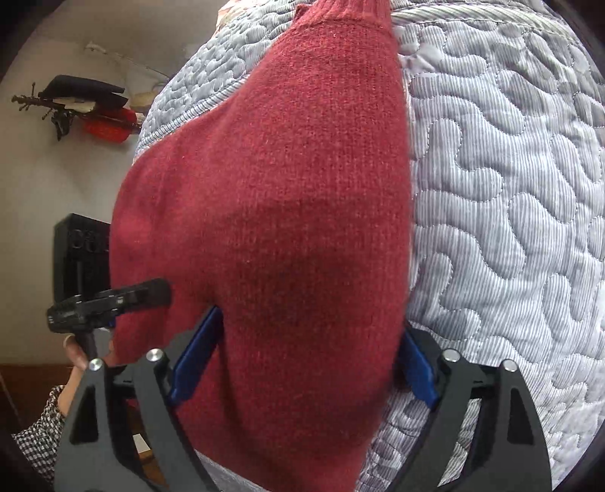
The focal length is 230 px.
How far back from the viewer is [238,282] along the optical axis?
3.54 inches

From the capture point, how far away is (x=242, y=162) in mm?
91

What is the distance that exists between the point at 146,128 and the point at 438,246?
0.44 m

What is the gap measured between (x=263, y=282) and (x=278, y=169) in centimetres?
4.2

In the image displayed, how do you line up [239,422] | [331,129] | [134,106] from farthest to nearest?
1. [134,106]
2. [239,422]
3. [331,129]

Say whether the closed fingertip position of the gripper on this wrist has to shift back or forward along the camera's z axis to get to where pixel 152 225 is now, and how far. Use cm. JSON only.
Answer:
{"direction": "forward", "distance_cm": 3.2}

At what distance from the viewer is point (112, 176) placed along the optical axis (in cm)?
142.9

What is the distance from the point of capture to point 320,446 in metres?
0.08

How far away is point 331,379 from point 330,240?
54 millimetres

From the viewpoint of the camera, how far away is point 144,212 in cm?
17.0

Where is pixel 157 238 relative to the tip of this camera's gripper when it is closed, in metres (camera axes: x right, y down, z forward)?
(-0.114, -0.044, 0.024)

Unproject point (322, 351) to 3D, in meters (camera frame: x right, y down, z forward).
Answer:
(0.007, 0.038, 0.080)

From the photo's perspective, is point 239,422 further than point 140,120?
No

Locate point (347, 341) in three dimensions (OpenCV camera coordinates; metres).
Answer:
(0.016, 0.034, 0.079)

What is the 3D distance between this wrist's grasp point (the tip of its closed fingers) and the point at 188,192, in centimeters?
10.5

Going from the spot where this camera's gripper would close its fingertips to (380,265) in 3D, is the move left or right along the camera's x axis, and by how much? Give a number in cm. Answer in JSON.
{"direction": "right", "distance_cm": 2.6}

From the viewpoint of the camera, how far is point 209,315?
9.8 centimetres

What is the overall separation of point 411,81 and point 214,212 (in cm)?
12.3

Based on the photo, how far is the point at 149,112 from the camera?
1.032 ft

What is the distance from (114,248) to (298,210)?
0.23 meters

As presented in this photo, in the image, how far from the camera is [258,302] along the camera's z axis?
0.09 m

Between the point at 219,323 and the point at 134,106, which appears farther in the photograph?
the point at 134,106

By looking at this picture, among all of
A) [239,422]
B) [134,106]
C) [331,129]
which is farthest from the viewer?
[134,106]

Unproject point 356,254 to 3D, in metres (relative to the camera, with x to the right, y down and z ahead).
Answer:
(0.018, 0.002, 0.077)

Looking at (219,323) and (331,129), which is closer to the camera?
(331,129)

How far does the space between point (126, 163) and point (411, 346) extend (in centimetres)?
235.1

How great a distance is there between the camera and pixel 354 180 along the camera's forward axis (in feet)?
0.25
